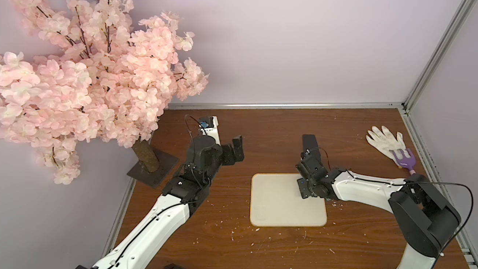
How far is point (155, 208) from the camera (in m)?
0.52
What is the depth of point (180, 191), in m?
0.57
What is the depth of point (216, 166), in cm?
67.0
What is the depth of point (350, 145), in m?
1.10
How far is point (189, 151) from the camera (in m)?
0.57
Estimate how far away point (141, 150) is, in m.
0.91
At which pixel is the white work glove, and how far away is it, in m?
(381, 140), 1.103 m
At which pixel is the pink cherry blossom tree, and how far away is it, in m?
(134, 69), 0.652 m
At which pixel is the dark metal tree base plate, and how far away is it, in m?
(138, 172), 1.024 m
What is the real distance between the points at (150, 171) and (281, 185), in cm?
51.6
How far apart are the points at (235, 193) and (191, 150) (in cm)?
43.5
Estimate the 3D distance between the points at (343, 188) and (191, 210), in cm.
35.3
